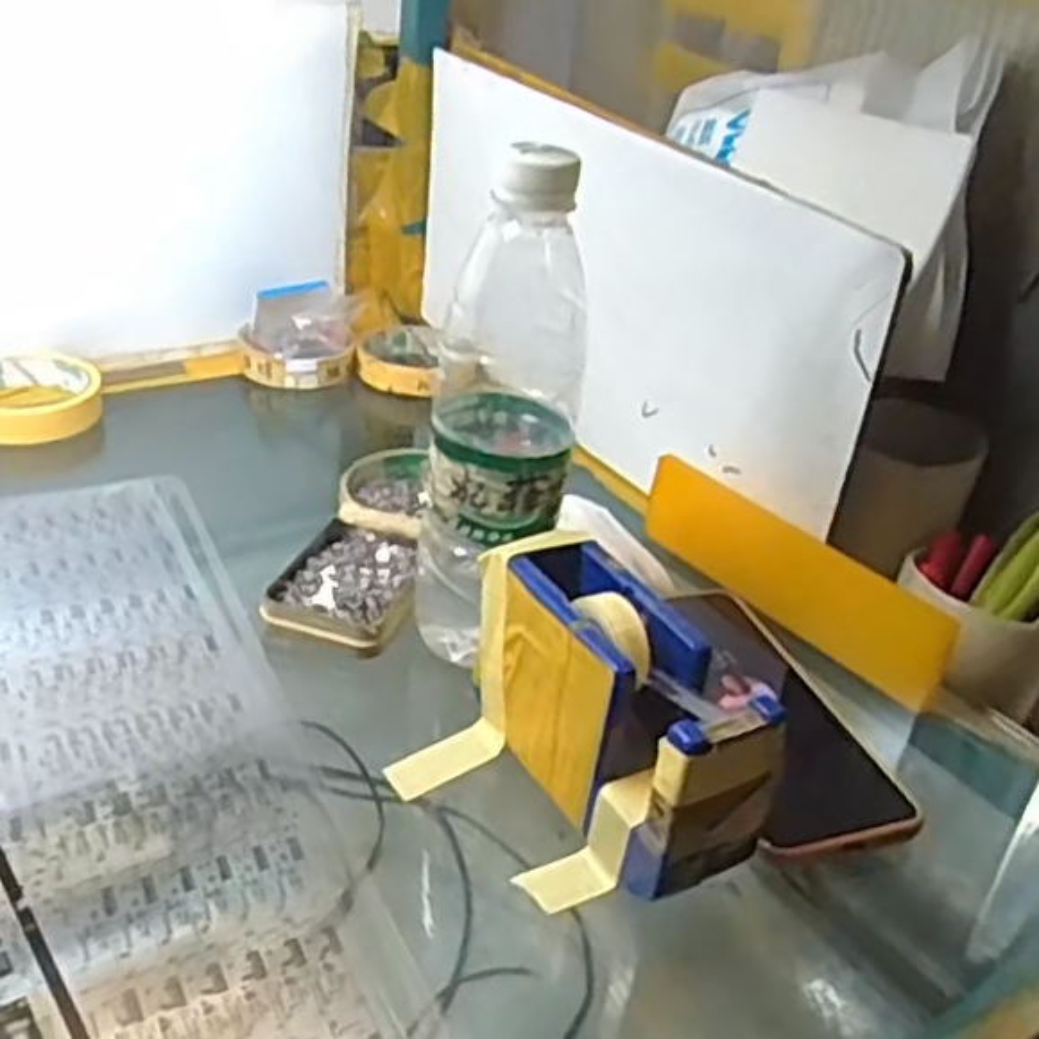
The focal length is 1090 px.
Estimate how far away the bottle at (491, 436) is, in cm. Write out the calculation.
Edge pixels: (522, 142), (470, 669)
Actual span ≈ 22.4 cm
Span in pixels = √((522 − 470)² + (669 − 142)²) = 530 px
Depth = focal length × actual span ÷ span in pixels = 1090 × 22.4 ÷ 530 = 46.1 cm
